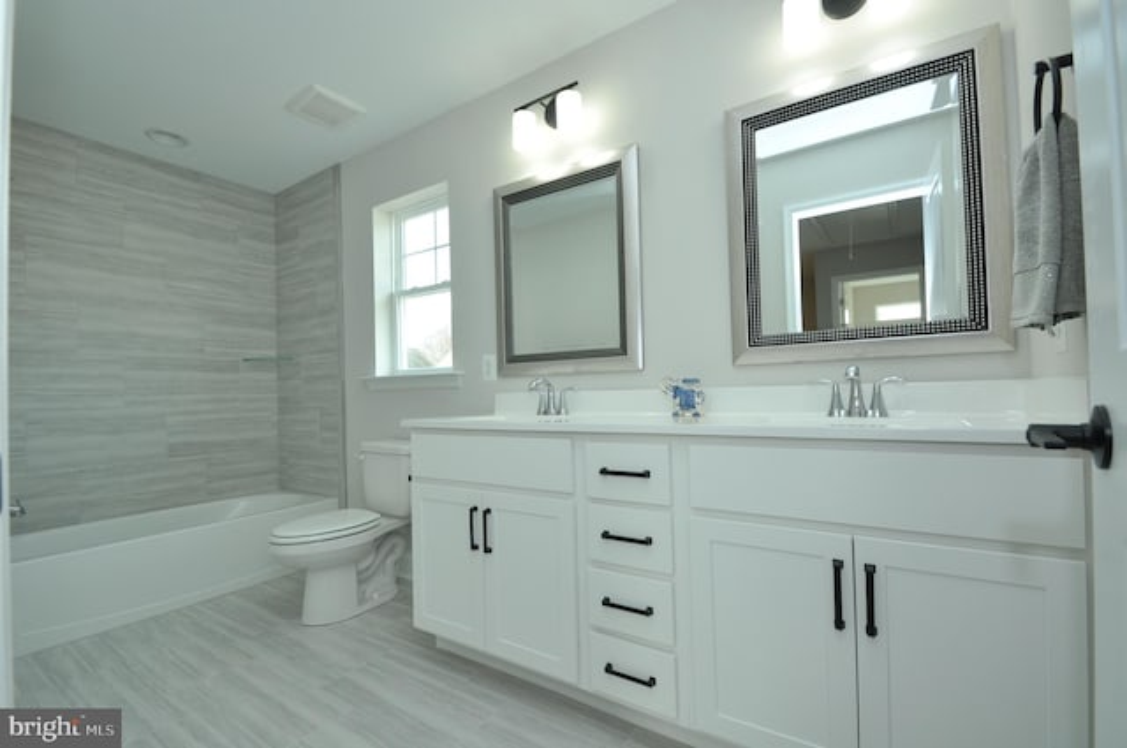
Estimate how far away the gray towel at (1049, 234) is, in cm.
87.5
